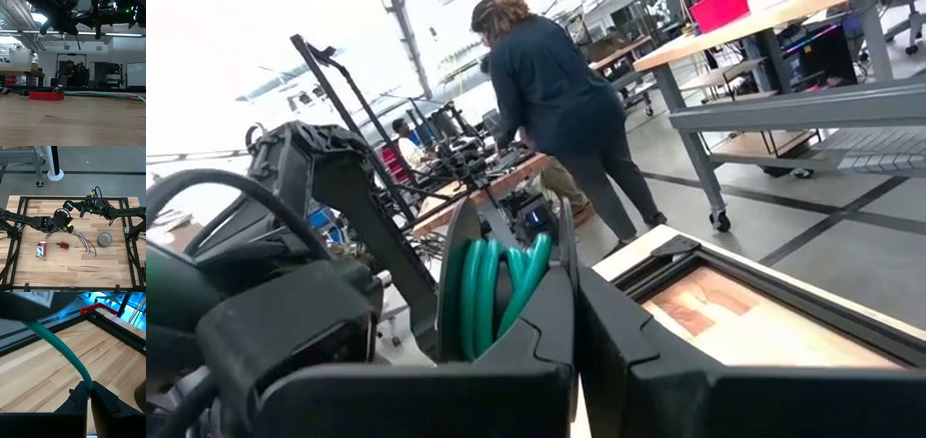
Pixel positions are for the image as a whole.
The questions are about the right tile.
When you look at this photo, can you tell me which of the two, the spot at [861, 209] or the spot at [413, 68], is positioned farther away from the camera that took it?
The spot at [413, 68].
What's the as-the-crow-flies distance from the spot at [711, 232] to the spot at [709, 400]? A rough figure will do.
8 ft.
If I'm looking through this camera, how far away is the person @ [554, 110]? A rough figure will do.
6 ft.
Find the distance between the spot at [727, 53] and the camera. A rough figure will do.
7 ft.
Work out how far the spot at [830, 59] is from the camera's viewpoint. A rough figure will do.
8 ft.
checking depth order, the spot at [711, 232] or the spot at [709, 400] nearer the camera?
The spot at [709, 400].
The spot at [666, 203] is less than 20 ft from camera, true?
Yes.
